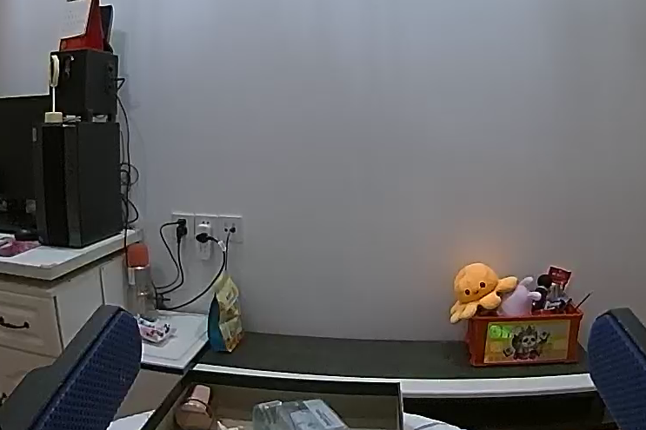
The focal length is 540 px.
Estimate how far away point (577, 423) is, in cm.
125.7
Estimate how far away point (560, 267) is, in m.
1.62
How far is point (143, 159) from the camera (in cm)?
168.3
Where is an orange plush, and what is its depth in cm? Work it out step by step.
Pixel: (480, 288)
Edges: (456, 295), (513, 276)
Apparent size = √((513 - 456)² + (295 - 276)²) = 60 px
Actual size ≈ 17.5 cm
Depth = focal length · actual size / apparent size = 540 · 17.5 / 60 = 157.5 cm
